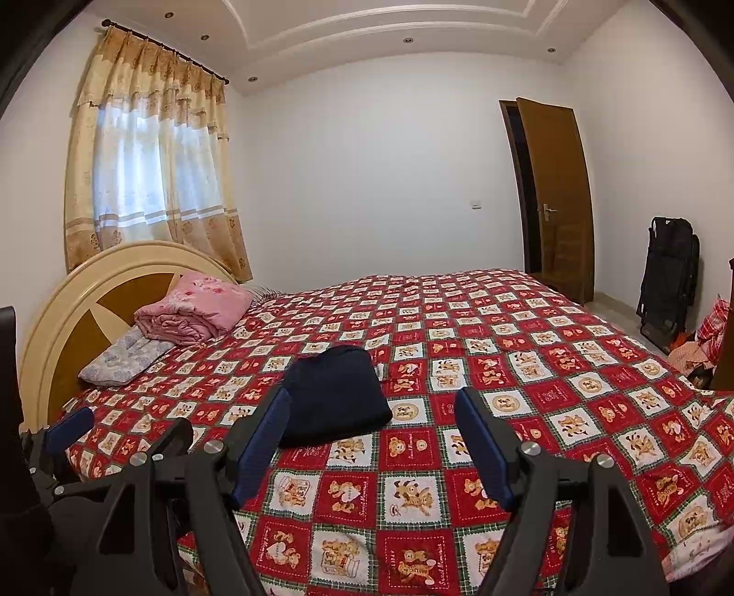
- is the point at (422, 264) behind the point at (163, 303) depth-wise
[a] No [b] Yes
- [b]
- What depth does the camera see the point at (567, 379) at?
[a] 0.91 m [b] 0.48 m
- [b]
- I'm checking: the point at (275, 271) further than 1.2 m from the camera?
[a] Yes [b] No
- [a]
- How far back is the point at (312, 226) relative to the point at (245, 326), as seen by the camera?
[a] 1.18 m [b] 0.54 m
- [a]
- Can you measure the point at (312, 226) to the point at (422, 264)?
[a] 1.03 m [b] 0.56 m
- [a]
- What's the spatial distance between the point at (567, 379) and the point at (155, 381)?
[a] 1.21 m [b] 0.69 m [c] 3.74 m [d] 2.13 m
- [a]
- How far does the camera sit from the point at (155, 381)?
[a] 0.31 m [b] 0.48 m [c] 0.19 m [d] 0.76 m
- [d]
